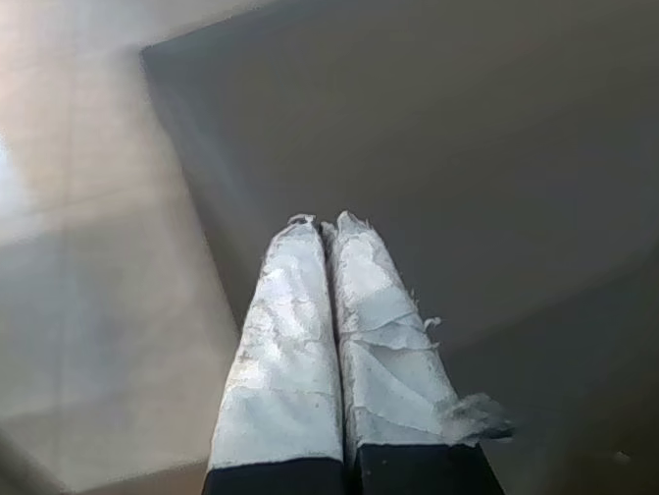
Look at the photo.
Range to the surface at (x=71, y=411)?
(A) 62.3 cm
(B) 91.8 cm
(B) 91.8 cm
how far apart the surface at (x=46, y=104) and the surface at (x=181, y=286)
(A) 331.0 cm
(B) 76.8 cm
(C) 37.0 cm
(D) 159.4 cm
(B) 76.8 cm
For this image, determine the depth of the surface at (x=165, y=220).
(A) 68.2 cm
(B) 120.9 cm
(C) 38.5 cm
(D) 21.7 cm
(B) 120.9 cm
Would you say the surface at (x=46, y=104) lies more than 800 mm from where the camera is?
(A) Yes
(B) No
(A) Yes
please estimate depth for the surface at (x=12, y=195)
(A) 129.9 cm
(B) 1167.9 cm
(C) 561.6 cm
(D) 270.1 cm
(A) 129.9 cm
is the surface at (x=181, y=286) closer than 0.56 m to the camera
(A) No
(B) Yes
(A) No
